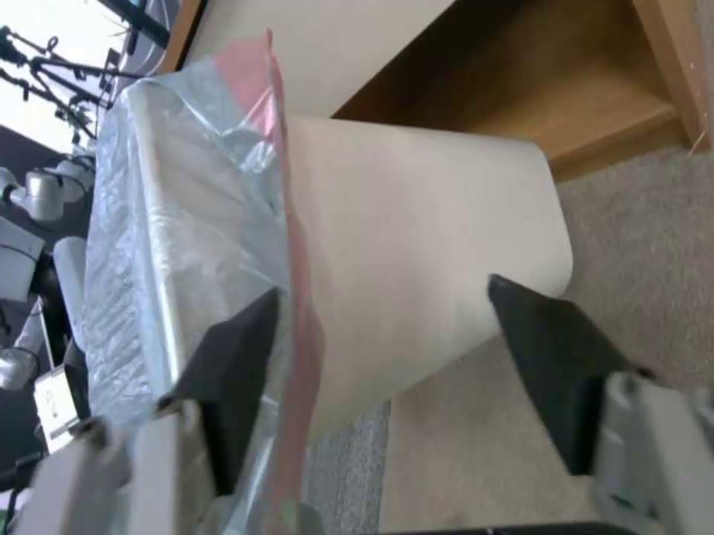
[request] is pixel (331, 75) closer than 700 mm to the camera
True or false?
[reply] true
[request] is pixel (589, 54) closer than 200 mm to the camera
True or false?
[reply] false
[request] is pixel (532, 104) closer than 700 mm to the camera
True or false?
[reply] true
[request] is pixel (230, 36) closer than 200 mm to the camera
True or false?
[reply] false
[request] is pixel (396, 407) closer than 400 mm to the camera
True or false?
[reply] false
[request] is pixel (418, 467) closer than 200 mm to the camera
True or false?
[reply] false
